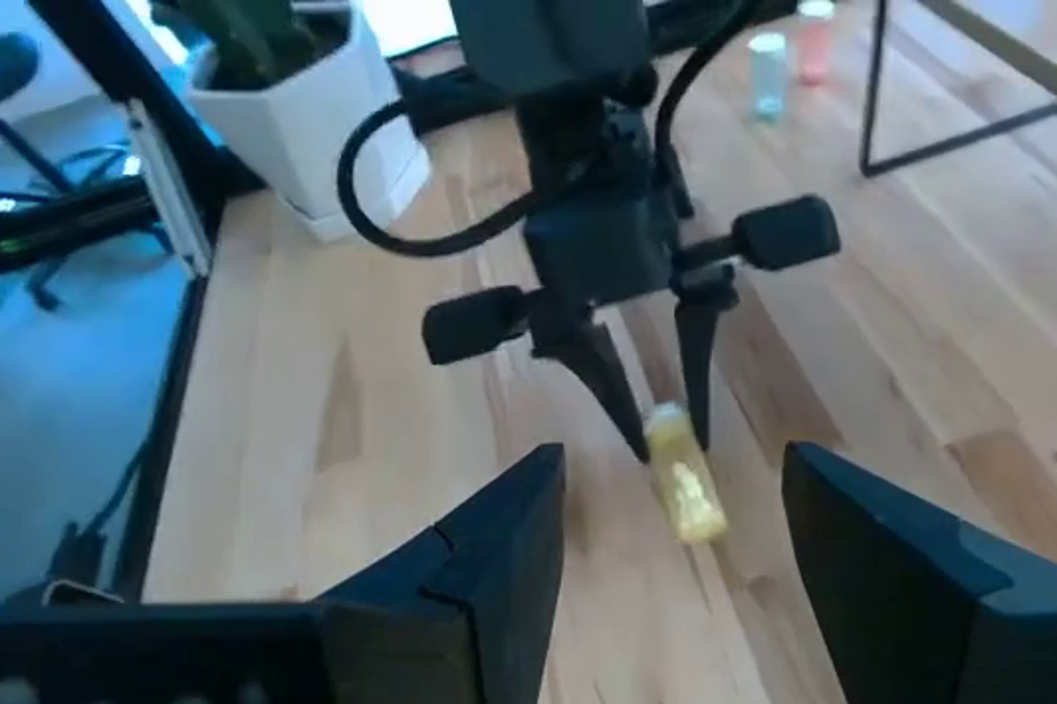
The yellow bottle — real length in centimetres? Approximately 7.3cm.
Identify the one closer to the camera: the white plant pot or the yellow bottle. The yellow bottle.
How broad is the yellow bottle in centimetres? Approximately 2.6cm.
